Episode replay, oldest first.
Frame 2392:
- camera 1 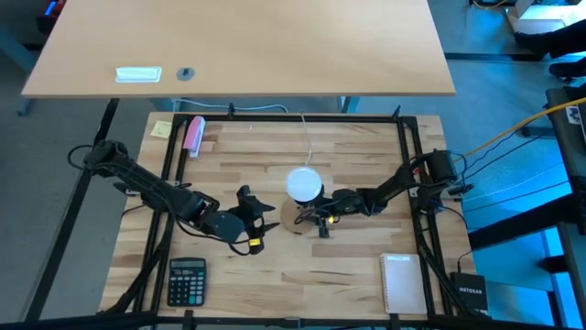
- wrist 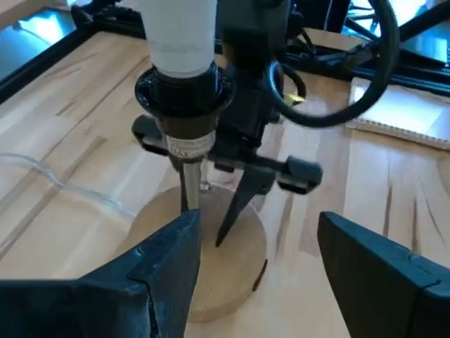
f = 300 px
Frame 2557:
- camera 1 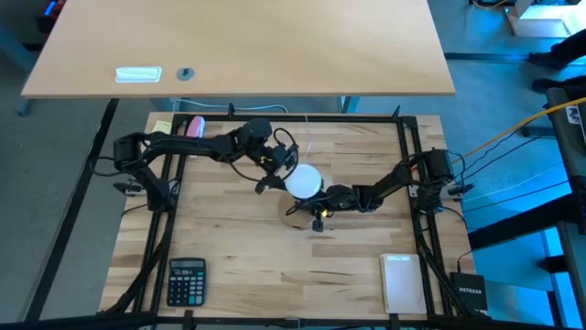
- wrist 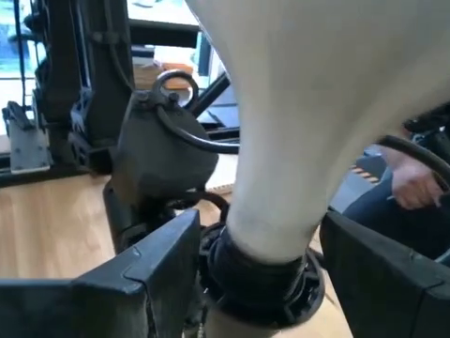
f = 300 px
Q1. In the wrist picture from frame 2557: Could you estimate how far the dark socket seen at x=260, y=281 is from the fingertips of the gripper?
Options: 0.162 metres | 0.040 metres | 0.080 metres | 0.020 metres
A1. 0.020 metres

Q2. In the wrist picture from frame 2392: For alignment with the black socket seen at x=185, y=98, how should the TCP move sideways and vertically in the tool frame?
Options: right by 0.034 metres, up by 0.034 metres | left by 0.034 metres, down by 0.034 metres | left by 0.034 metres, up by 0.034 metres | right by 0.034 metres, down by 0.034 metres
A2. left by 0.034 metres, up by 0.034 metres

